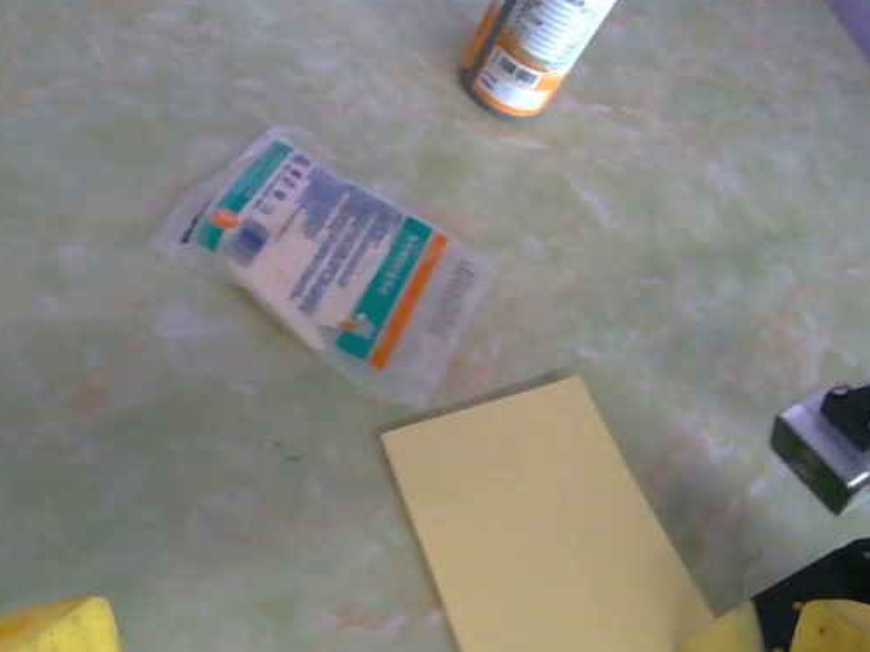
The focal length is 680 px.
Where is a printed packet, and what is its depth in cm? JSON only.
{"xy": [374, 289], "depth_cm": 29.4}
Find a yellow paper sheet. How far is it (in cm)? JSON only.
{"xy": [571, 597], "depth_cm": 27.3}
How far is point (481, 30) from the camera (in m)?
0.358
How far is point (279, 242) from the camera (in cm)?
27.5
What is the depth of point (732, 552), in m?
0.313
